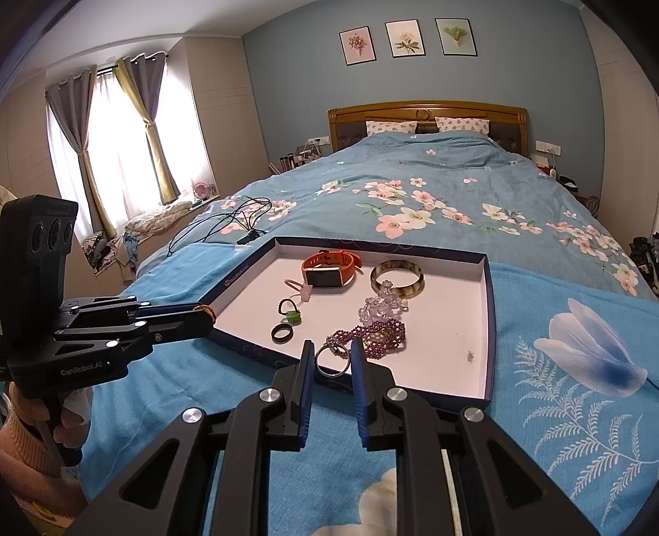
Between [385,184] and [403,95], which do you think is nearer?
[385,184]

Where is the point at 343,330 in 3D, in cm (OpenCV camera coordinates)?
(1.2, 4.3, 24.0)

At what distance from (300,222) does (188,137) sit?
2.371 meters

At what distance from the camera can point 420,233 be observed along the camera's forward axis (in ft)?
1.638

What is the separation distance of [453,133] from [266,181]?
137.4 centimetres

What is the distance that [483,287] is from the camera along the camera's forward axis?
24.0 centimetres

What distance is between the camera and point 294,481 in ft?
0.428

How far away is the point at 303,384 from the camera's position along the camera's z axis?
3.47 inches

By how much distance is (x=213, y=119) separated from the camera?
193.2cm

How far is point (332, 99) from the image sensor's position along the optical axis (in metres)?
1.961

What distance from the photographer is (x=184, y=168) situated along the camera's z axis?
211.5 cm

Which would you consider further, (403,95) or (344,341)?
(403,95)

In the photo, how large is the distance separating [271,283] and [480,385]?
267 millimetres

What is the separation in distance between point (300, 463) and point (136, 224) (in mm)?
2368

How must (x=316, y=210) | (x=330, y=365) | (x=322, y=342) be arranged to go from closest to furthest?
(x=330, y=365) < (x=322, y=342) < (x=316, y=210)

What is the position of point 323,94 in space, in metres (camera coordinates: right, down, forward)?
(-0.074, -1.865, 1.954)

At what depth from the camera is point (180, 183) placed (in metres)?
2.142
